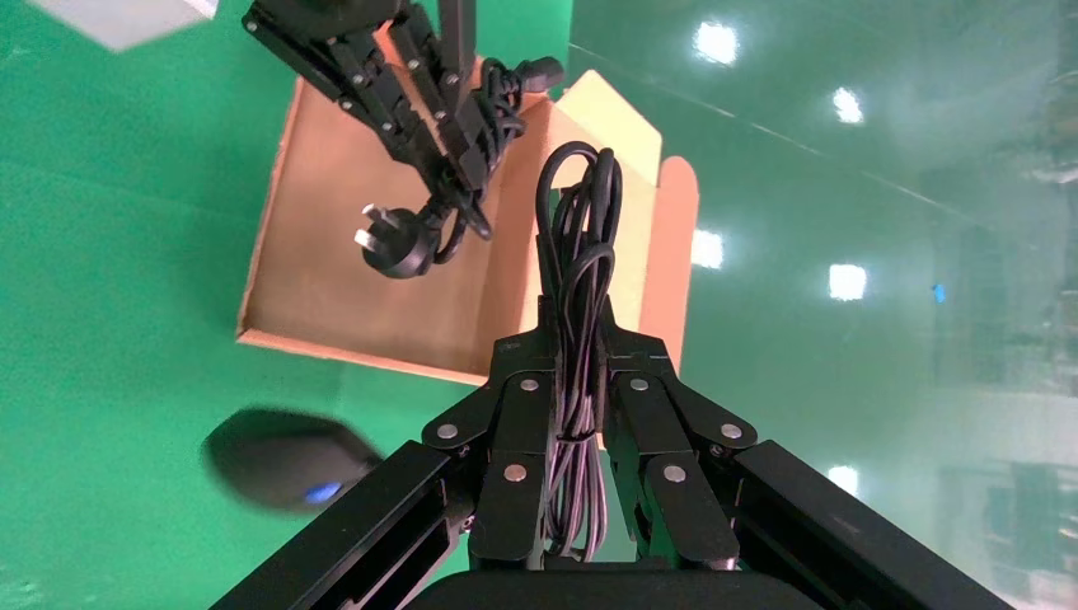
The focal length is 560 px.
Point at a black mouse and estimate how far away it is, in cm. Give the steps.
Position in the image: (290, 458)
Opposite edges: (280, 510), (300, 413)
Apparent size = sqrt((300 - 280)**2 + (510 - 413)**2) = 99 px
Actual size ~ 6.6 cm
Distance from the camera = focal length * actual size / apparent size = 560 * 6.6 / 99 = 37.3 cm
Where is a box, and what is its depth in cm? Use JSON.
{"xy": [421, 324], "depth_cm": 43.8}
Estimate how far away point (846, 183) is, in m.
0.773
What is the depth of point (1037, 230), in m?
1.127
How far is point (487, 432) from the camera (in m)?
0.104
